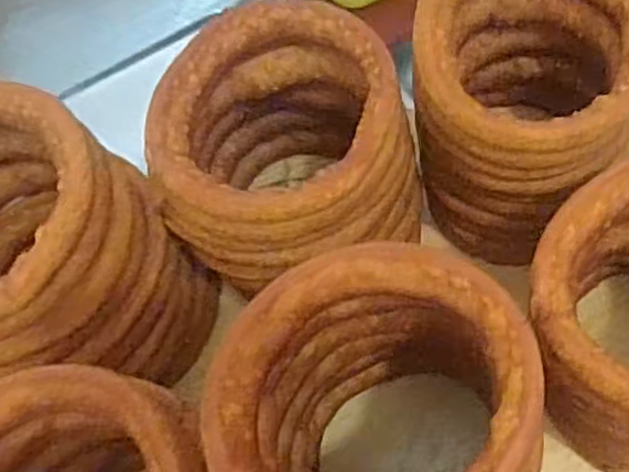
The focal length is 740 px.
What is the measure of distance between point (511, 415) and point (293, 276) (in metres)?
0.124

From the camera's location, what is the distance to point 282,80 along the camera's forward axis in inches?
21.26

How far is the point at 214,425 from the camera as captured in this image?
0.354 metres

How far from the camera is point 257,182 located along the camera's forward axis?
26.23 inches

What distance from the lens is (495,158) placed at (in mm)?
446

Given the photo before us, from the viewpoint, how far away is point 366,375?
547 millimetres

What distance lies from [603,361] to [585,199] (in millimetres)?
92

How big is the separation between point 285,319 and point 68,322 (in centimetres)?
16.0

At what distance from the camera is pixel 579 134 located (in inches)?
16.27

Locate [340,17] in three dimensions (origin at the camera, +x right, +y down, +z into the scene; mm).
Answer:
(19, -143, 483)

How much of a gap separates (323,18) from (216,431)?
0.270 meters

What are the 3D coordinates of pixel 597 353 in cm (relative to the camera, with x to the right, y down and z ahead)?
(14.4, 6.0, 36.0)

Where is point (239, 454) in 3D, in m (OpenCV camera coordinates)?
(-0.029, 0.095, 0.345)

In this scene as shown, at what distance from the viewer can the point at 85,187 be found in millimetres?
460

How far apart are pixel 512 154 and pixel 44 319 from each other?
0.927 ft

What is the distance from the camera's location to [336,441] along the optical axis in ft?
1.889

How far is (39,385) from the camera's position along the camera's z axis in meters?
0.422
